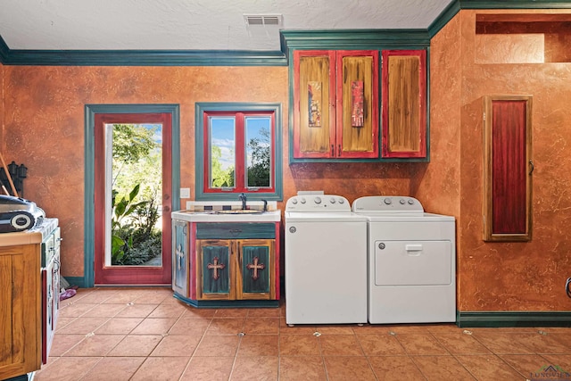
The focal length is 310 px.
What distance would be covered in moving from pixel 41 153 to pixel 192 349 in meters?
2.83

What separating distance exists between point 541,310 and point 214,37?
12.3 ft

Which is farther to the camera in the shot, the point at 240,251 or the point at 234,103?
the point at 234,103

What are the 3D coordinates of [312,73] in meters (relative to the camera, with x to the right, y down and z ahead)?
(0.26, -1.13, 3.02)

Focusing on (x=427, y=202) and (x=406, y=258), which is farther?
(x=427, y=202)

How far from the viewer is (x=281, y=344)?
2.23 metres

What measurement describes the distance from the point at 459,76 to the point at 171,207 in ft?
10.0

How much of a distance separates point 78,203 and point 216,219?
5.81 ft

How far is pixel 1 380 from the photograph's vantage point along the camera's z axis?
1562 millimetres

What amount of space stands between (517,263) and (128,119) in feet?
13.1

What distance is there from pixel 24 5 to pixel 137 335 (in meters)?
2.90

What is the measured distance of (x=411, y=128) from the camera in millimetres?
3020

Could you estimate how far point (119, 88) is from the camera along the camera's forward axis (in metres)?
3.45

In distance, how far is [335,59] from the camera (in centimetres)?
302

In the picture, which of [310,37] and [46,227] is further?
[310,37]

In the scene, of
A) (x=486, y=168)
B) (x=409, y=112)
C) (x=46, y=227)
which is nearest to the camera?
(x=46, y=227)

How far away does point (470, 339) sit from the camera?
2.30 meters

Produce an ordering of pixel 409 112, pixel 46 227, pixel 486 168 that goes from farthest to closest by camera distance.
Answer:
pixel 409 112 → pixel 486 168 → pixel 46 227

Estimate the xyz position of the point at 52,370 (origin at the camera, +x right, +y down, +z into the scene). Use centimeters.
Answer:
(-142, 110, 191)

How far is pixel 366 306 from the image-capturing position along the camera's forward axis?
2547mm

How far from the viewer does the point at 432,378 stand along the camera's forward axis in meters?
1.83

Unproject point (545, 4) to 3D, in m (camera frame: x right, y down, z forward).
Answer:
(2.08, -1.49, 2.51)

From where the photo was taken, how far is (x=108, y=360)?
79.6 inches
